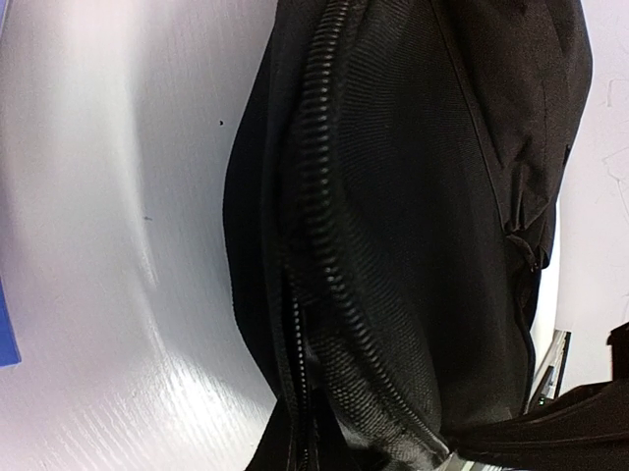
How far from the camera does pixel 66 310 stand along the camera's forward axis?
8.7cm

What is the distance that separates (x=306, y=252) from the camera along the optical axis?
74 mm

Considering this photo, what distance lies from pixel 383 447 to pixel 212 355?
2.80 inches

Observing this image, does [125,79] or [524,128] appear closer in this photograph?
[125,79]

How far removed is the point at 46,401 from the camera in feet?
0.263

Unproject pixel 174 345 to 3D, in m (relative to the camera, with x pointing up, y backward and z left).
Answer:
(-0.042, -0.110, 0.048)

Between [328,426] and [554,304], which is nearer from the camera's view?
[328,426]

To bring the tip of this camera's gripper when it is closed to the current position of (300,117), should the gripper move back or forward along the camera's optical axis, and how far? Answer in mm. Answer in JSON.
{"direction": "back", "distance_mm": 23}

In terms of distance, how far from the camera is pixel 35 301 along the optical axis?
3.18 inches

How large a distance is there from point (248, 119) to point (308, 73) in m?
0.055

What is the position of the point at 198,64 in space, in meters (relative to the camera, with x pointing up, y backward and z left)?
(0.061, -0.109, 0.040)

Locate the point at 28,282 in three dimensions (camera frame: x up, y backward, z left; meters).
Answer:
(-0.017, -0.079, 0.087)

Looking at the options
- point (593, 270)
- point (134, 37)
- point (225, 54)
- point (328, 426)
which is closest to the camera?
point (328, 426)

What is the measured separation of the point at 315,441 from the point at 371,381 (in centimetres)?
2.3

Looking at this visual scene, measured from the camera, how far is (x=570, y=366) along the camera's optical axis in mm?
510

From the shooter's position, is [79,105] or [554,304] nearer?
[79,105]

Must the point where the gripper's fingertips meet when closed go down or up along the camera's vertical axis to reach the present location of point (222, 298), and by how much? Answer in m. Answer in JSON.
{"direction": "up", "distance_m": 0.026}

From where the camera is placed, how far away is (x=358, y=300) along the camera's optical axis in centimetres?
7.6

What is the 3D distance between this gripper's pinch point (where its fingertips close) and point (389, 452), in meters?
0.037

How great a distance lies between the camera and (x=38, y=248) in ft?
0.267

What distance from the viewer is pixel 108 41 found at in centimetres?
8.9

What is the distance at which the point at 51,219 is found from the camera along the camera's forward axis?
0.084m

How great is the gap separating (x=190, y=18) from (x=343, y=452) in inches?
5.73

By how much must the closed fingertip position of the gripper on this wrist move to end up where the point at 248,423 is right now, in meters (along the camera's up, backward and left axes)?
(-0.033, -0.035, 0.026)

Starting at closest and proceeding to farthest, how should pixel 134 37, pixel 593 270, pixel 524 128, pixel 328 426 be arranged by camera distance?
pixel 328 426 < pixel 134 37 < pixel 524 128 < pixel 593 270

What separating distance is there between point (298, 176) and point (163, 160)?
0.059 m

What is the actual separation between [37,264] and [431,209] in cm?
17.6
